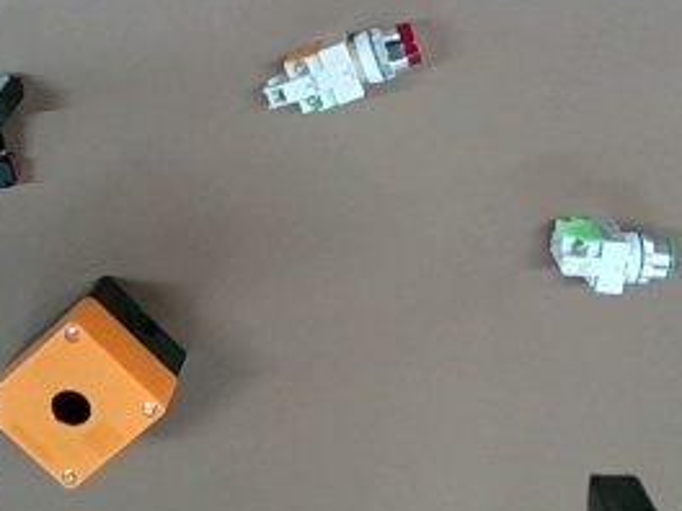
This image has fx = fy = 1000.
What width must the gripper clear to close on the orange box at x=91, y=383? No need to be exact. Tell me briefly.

Best guess: 0.10 meters.

